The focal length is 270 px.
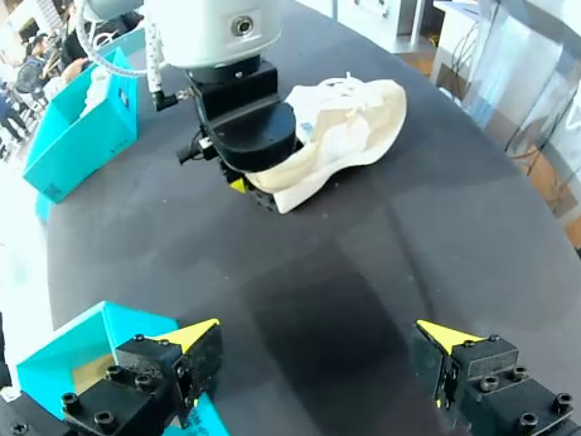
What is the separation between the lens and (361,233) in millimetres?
357

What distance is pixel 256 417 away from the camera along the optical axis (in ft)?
0.878

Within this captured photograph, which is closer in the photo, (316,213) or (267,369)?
(267,369)

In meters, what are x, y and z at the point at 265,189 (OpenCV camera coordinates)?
(-0.032, -0.036, 0.339)

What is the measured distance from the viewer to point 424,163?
0.394 meters

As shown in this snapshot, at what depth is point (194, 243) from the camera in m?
0.386

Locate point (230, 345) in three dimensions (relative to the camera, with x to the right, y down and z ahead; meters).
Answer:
(-0.082, 0.165, 0.315)

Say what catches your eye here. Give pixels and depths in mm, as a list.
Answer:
- shoe [340, 130]: 336 mm

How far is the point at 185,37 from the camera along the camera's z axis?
0.403ft

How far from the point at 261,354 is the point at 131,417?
29.5 centimetres

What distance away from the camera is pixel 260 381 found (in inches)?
11.40

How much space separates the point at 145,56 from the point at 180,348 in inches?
42.60

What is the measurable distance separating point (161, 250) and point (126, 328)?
0.586 feet

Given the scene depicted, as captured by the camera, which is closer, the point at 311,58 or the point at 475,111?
the point at 311,58

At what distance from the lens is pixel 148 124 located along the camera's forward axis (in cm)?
54.1

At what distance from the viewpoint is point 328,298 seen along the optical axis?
1.069ft

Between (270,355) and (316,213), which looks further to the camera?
(316,213)

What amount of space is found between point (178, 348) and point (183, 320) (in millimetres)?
307
